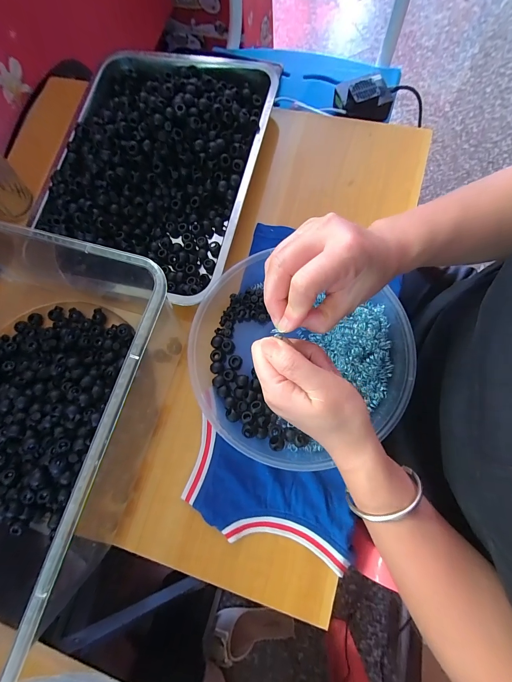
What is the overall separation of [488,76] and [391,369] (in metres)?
1.746

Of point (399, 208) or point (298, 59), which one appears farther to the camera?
point (298, 59)

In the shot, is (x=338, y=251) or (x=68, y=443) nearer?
(x=338, y=251)

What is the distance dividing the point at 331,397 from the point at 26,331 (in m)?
0.407

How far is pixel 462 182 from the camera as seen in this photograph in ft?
3.289

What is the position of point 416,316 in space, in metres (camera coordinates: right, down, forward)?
(0.212, -0.033, 0.383)

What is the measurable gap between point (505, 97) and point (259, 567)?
1.837m

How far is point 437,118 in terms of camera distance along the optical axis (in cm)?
111.9

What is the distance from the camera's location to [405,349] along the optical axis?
0.298 meters

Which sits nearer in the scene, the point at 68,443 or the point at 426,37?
the point at 68,443

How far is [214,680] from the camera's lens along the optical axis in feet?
2.148

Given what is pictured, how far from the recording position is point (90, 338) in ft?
1.202

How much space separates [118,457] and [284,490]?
17.6cm

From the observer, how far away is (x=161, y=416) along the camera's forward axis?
0.340m

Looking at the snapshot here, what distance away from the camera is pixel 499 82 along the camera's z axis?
1.253 metres

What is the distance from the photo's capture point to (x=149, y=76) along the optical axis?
1.437 feet

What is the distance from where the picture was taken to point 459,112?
1.137 metres

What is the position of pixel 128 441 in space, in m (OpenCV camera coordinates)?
(-0.136, 0.108, 0.310)

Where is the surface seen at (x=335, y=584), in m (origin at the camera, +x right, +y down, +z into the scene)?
(0.078, 0.241, 0.287)

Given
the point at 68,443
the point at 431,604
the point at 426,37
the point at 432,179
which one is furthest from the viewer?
the point at 426,37

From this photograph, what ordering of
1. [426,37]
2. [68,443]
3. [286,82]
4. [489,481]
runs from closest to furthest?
[489,481], [68,443], [286,82], [426,37]

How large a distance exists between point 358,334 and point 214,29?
113.9 cm

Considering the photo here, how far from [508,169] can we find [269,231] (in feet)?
0.811
